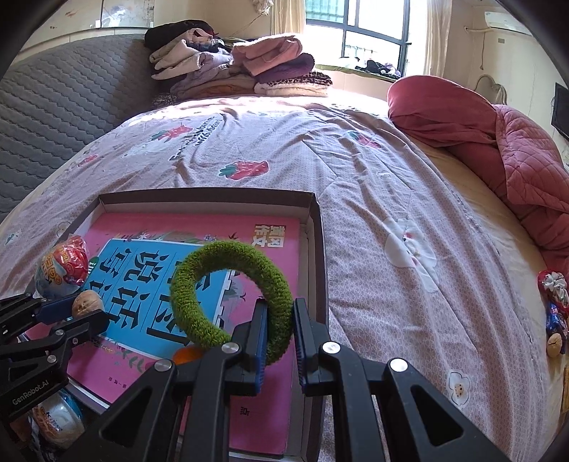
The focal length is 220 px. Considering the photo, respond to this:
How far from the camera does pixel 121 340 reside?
0.120 m

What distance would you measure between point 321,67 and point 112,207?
2.740 metres

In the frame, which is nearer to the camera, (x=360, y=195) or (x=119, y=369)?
(x=119, y=369)

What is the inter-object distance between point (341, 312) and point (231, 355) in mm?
110

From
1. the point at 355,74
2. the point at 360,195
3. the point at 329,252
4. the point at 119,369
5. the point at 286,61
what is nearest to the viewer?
the point at 119,369

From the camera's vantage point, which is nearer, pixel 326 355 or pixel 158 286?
pixel 326 355

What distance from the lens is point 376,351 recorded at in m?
0.128

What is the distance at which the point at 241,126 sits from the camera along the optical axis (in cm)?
46.3

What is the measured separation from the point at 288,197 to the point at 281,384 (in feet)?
0.571

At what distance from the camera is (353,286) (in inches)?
6.87

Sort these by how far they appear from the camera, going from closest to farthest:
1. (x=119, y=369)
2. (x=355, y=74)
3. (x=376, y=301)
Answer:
(x=119, y=369), (x=376, y=301), (x=355, y=74)

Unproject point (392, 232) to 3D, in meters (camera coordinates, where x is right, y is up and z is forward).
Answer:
(0.116, 0.000, 0.217)

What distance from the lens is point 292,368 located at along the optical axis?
0.385 ft

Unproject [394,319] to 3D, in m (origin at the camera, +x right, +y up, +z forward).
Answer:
(0.088, -0.068, 0.149)

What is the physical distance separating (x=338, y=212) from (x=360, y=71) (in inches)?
108.01

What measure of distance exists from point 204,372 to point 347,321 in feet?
0.394

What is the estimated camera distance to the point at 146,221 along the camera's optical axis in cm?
23.0

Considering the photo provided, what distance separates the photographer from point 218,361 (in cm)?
6.3

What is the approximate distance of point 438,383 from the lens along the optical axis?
0.098 metres

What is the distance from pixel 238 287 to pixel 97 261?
174mm

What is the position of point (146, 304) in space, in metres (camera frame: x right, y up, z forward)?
(-0.114, -0.058, 0.147)

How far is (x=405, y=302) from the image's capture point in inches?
6.20

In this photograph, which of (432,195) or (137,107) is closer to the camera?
(432,195)
